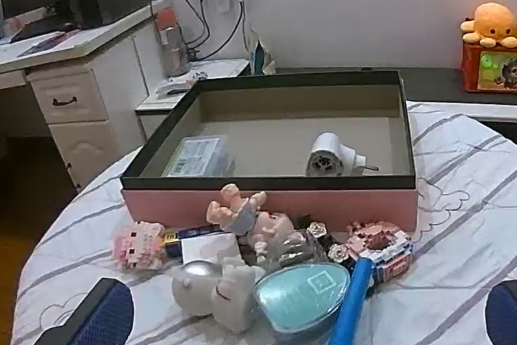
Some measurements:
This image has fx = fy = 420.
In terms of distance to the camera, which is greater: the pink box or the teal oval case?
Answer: pink box
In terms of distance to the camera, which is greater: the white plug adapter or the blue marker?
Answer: white plug adapter
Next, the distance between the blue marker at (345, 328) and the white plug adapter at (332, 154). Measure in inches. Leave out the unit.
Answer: 7
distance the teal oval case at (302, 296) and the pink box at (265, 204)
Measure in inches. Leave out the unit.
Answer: 4
